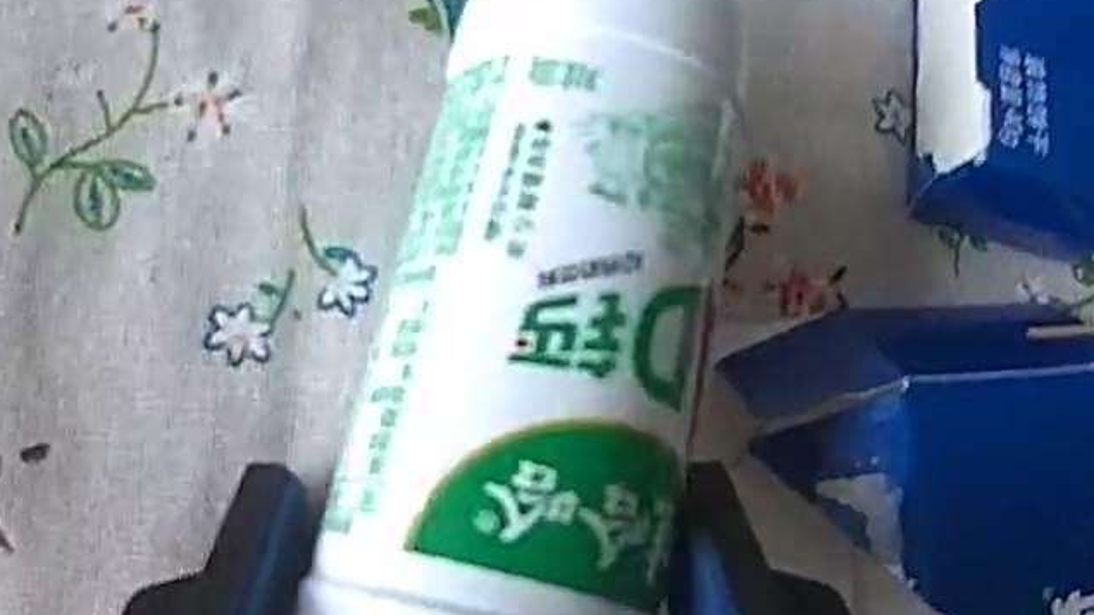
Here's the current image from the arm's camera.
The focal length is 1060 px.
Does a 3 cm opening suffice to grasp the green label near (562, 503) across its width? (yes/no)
yes

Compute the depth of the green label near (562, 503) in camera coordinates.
Its depth is about 3.8 in.

